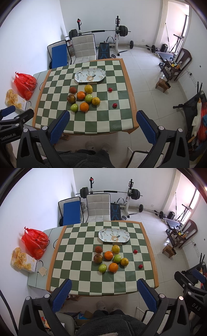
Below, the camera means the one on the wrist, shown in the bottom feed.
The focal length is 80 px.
Operator: Please, the length of the oval plate near x=103, y=233 (meters)?
Robot: 0.276 m
Operator: From the green apple near x=117, y=258, how far is the oval plate near x=103, y=233 (meters)?
Robot: 0.290 m
Operator: Quick check: the dark brown-green apple near x=98, y=258 wider than 0.036 m?
Robot: yes
Operator: Depth estimate for the dark brown-green apple near x=98, y=258, please. Use meters.
Robot: 0.533 m
